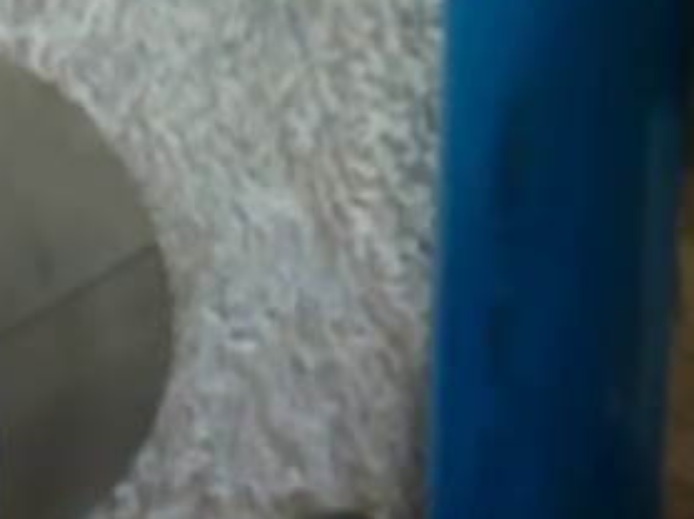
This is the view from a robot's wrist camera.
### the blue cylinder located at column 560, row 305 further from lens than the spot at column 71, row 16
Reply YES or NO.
NO.

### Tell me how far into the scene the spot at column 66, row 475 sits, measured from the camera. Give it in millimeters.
The camera is 118 mm from the spot at column 66, row 475.

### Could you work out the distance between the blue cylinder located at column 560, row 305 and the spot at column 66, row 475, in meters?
Close to 0.040 m.

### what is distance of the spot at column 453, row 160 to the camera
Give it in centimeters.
10.7 cm, roughly.

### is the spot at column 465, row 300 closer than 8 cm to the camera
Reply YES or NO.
NO.

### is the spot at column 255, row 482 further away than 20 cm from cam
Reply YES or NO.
NO.

